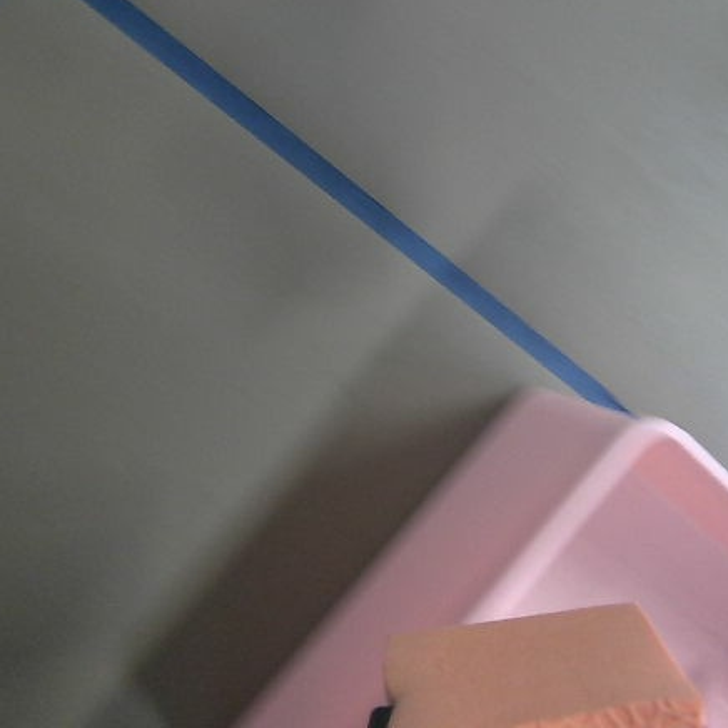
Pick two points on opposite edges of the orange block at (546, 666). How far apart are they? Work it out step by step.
Actual span ≈ 6.1 cm
Endpoints: (384, 666), (678, 666)
Span in the image = 678 - 384 = 294 px
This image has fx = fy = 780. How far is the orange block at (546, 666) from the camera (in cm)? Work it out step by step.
Distance from the camera = focal length · actual span / span in the image = 780 · 6.1 / 294 = 16.2 cm
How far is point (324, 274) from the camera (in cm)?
31.8
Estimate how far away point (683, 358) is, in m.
0.388
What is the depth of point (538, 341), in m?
0.355
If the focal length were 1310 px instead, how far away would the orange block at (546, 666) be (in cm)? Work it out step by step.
Distance from the camera = focal length · actual span / span in the image = 1310 · 6.1 / 294 = 27.2 cm
